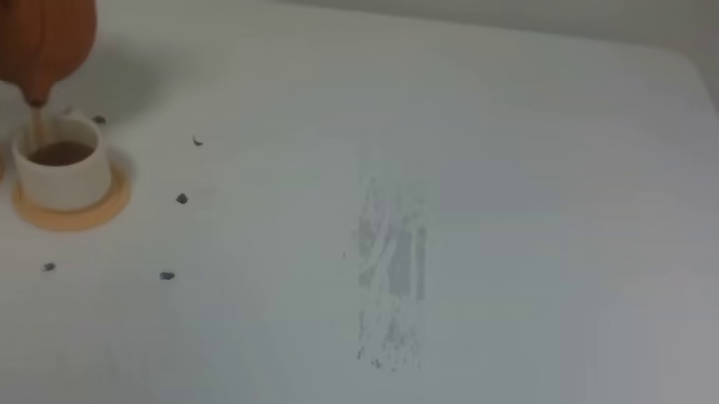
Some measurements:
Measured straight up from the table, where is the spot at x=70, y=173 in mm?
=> ~39 mm
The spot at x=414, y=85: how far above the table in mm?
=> ~0 mm
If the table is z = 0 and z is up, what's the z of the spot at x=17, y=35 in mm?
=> ~115 mm
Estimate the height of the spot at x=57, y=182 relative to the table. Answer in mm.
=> ~33 mm
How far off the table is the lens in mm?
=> ~353 mm
